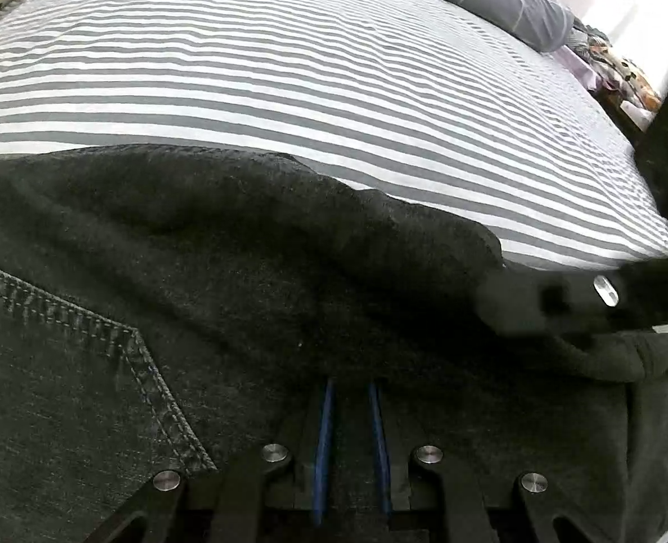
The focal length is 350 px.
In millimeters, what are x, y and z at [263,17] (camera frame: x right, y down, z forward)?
(-63, -223, 240)

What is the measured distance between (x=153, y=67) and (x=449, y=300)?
0.209 m

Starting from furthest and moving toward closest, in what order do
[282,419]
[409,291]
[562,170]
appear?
[562,170] → [409,291] → [282,419]

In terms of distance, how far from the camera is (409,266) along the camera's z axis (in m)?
0.122

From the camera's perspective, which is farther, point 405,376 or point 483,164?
point 483,164

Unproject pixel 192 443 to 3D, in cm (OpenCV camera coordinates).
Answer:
(-4.1, 4.8, 8.4)

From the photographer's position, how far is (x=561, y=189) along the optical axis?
0.246 meters

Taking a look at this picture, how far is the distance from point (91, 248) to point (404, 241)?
0.110 meters

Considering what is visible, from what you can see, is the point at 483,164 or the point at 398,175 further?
the point at 483,164

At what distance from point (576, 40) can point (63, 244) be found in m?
2.530

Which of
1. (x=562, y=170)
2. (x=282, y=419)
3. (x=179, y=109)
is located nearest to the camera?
(x=282, y=419)

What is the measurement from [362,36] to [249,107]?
7.30 inches

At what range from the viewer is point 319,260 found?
12.2cm

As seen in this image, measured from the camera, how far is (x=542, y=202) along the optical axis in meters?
0.218

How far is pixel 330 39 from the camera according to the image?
24.6cm

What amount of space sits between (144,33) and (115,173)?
6.94 inches

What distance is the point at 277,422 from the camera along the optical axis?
9.6 cm

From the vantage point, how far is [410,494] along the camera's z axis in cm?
6.2

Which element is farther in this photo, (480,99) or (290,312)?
(480,99)

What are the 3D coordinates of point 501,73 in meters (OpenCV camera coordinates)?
(0.221, -0.273, 0.374)

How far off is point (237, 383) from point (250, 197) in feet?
0.201

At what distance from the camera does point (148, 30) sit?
0.188m

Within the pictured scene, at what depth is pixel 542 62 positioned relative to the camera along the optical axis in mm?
633
